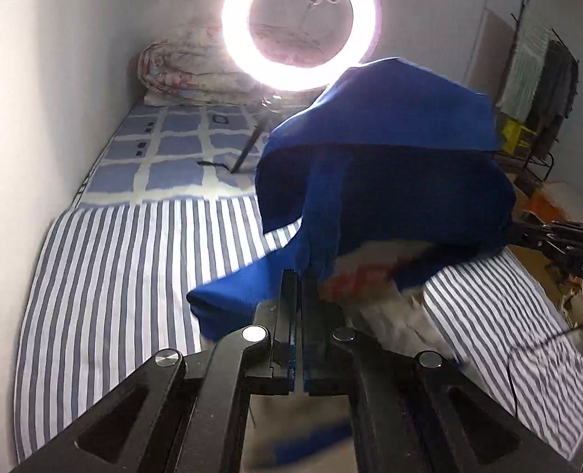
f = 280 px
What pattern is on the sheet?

Dark and white stripes

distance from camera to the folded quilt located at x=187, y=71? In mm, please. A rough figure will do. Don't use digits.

Eight hundred forty-two millimetres

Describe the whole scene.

A dark gripper holds up a piece of blue fabric over a bed covered with a striped sheet. A glowing ring light stands behind it, near a patterned cloth and some folded bedding. Clothes hang in the background on the right, where part of another robot arm or similar dark device is also visible.

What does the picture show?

A gripper's view of blue cloth being handled above a bed, with a lit ring light behind it.

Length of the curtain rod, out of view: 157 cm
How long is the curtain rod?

The curtain rod is 157 cm long.

